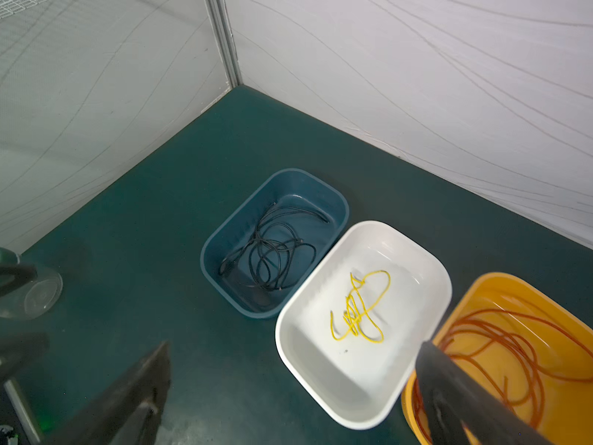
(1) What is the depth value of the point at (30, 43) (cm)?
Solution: Roughly 39.2 cm.
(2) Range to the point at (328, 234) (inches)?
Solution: Roughly 18.4 in.
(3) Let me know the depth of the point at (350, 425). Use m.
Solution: Roughly 0.284 m.
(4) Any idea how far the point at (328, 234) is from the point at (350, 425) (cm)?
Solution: Roughly 26.3 cm.
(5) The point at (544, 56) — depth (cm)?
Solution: Roughly 32.6 cm.
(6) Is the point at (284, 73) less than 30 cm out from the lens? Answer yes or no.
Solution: No.
